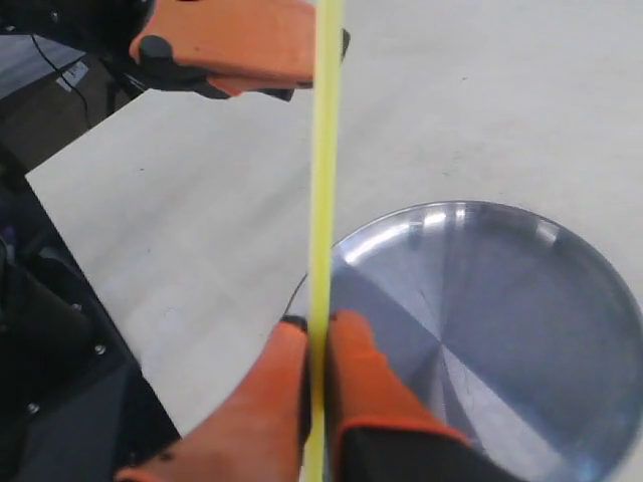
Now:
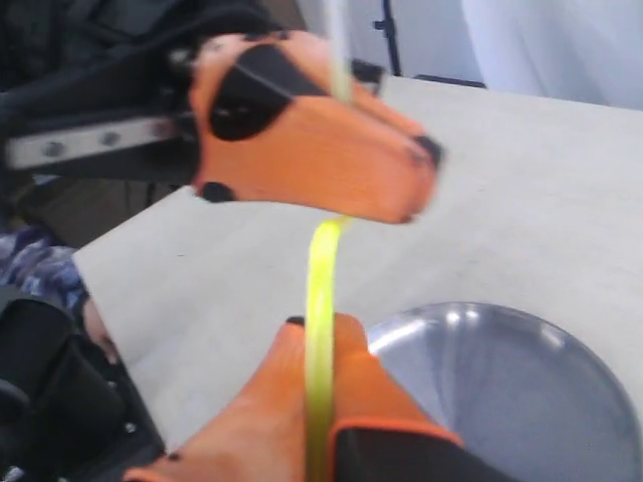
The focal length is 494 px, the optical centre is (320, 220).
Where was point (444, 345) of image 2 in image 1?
[431, 247]
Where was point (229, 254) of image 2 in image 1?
[195, 165]
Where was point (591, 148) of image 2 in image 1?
[587, 26]
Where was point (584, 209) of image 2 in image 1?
[580, 94]
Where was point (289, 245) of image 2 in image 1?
[260, 151]
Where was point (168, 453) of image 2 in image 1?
[143, 372]
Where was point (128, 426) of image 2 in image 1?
[97, 348]
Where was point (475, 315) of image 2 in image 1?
[464, 214]
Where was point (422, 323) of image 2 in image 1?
[405, 226]
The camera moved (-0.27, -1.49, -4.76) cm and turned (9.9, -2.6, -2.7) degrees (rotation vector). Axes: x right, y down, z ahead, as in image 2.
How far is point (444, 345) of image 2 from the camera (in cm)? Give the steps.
Same point in image 1: (431, 247)
Lens distortion: small
With the camera's turn undone = (431, 247) rotated by (-9.9, 2.6, 2.7) degrees = (455, 341)
Shift in x = 455 − 444 = 11 px
Pixels from centre = 455 − 320 = 135 px
Depth = (focal length × move right − pixels from centre × move ahead) ÷ shift = (494 × (-0.27) − 135 × (-4.76)) ÷ 11 = (-133.38 − (-642.6)) ÷ 11 = 509.22 ÷ 11 = 46.3 cm
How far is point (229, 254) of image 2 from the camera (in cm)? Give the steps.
Same point in image 1: (195, 165)
Lens distortion: small
With the camera's turn undone = (195, 165) rotated by (-9.9, 2.6, 2.7) degrees = (220, 246)
Shift in x = 220 − 229 = -9 px, too small to triangulate
Depth ≈ 71.0 cm
